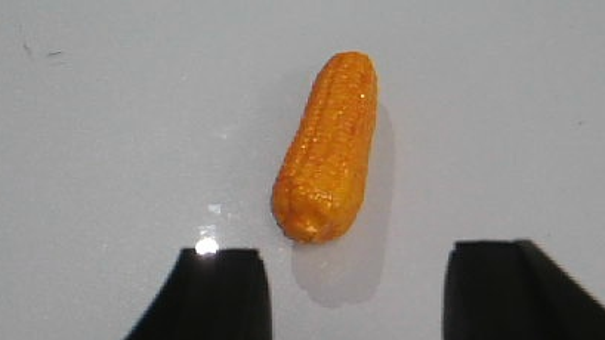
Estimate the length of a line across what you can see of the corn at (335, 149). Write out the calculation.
Real span ≈ 4.1 cm
Edge pixels: (297, 134), (367, 161)
Apparent span = √((367 − 297)² + (161 − 134)²) = 75 px
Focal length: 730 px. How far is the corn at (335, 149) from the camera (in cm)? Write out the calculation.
Depth = focal length × real span / apparent span = 730 × 4.1 / 75 = 39.9 cm
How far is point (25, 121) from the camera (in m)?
0.46
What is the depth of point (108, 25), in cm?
51.9
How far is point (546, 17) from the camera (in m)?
0.51
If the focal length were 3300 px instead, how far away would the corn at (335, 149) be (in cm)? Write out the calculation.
Depth = focal length × real span / apparent span = 3300 × 4.1 / 75 = 180.4 cm
